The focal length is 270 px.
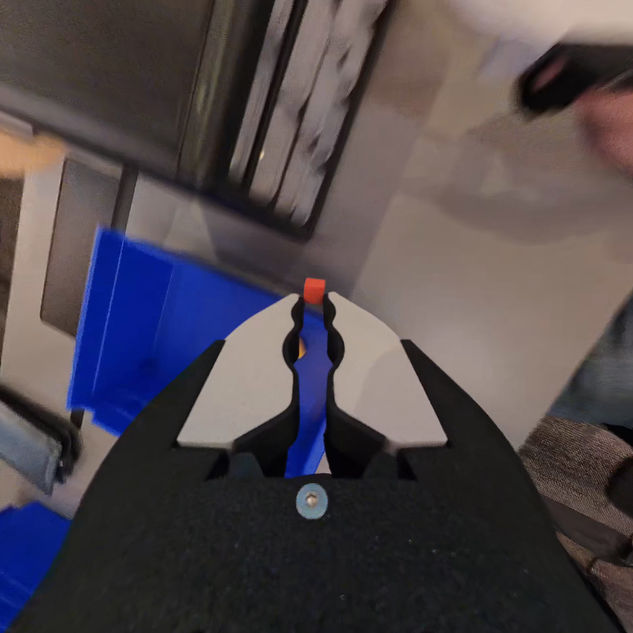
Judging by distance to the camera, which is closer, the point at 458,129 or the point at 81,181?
the point at 458,129

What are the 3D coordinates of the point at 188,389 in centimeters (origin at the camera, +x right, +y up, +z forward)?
(-3.7, -2.1, 7.6)

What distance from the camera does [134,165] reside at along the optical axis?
0.124 metres

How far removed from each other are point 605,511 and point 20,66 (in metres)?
1.680

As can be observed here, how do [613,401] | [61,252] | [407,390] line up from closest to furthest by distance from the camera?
[407,390] → [613,401] → [61,252]

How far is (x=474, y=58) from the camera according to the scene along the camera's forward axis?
0.259 meters

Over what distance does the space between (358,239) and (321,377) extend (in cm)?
17.9

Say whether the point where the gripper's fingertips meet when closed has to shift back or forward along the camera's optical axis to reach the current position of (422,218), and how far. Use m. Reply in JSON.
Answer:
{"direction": "forward", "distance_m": 0.150}

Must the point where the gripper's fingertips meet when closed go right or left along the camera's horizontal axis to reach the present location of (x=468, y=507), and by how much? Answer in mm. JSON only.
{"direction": "right", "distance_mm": 30}

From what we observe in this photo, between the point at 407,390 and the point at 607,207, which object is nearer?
the point at 407,390

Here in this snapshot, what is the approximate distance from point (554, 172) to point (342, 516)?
36.1 cm

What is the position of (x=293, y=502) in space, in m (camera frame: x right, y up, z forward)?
(-0.004, -0.034, 0.049)

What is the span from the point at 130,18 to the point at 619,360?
555 millimetres

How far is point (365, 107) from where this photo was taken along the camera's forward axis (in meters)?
0.286

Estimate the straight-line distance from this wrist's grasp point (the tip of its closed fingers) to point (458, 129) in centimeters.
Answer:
26.7

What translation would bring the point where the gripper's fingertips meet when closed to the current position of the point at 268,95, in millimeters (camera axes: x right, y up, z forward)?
(-27, 119, 12)

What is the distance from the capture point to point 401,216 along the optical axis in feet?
0.974

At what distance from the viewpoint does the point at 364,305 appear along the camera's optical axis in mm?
322

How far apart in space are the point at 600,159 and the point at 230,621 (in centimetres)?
40.4

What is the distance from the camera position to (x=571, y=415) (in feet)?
1.337

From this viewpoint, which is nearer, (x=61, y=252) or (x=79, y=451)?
(x=61, y=252)

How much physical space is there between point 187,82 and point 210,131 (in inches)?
0.77

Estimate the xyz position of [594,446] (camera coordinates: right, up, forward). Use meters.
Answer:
(0.983, -0.460, 0.938)

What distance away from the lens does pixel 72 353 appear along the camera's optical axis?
16.70 inches

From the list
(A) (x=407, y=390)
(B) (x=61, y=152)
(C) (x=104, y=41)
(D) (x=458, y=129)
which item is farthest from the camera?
(D) (x=458, y=129)

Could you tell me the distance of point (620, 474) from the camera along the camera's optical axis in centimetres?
29.4

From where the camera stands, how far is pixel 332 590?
0.039 metres
